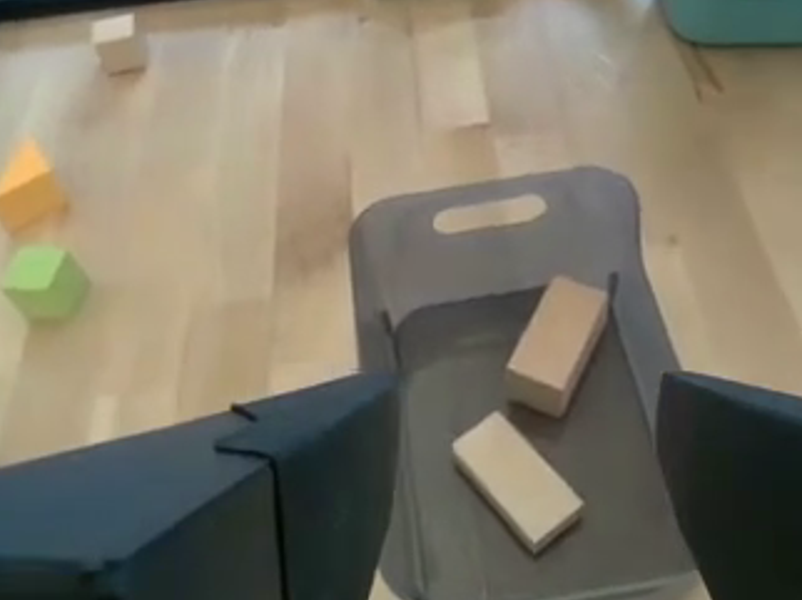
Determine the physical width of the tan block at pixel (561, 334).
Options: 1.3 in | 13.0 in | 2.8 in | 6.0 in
1.3 in
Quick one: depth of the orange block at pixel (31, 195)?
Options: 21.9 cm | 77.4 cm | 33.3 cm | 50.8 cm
50.8 cm
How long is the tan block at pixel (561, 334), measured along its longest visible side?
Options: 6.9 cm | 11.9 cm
6.9 cm
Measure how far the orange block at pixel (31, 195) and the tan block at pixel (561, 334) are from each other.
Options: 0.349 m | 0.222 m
0.349 m
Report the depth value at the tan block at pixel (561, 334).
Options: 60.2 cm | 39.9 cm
39.9 cm
